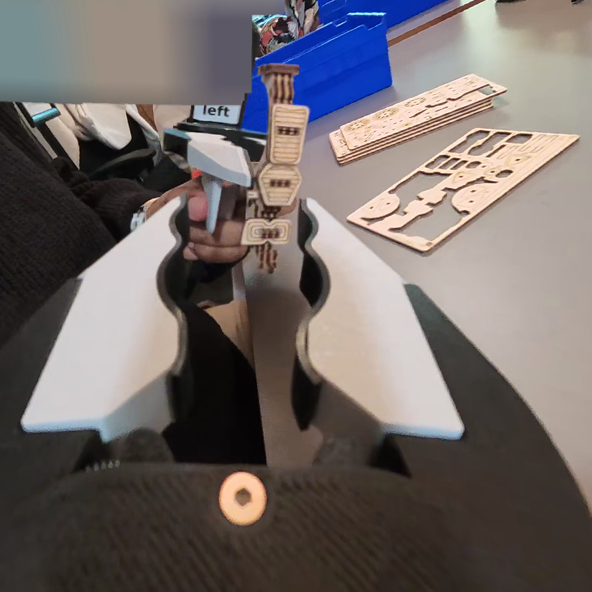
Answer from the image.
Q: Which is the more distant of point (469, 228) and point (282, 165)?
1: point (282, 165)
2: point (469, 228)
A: 2
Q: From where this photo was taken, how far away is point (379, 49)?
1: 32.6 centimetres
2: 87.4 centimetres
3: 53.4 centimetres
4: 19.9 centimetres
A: 3
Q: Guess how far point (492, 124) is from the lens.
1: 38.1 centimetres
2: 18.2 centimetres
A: 1
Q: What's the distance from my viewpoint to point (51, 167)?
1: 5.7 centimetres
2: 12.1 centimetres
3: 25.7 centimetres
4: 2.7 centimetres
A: 3
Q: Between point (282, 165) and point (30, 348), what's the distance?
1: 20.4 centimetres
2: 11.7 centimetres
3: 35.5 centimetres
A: 2
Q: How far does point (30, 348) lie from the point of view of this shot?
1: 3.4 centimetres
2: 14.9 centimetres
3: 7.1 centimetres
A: 3
